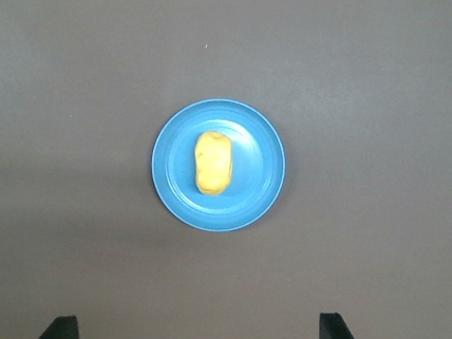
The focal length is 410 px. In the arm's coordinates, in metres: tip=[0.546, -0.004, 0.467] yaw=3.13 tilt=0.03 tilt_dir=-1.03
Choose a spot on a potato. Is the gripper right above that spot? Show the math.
Potato: at (214, 164)
Where the gripper would land: (219, 187)
Error right in the image ≈ -0.007 m
Error up in the image ≈ 0.033 m
Image right, in the arm's axes = (cos(yaw), sin(yaw)) = (cos(3.13), sin(3.13)) = (-1.000, 0.012)
Image up, in the arm's axes = (-sin(yaw), cos(yaw)) = (-0.012, -1.000)
Move = error right · image right + error up · image up = -0.007 · (-1.000, 0.012) + 0.033 · (-0.012, -1.000) = (0.007, -0.033) m
Target = tip + move = (0.546, -0.004) + (0.007, -0.033) = (0.553, -0.037) m
Distance to move = √(0.007² + (-0.033)²) = 0.034 m
Lined up (within 0.02 m)? 0.034 ≥ 0.02, so no
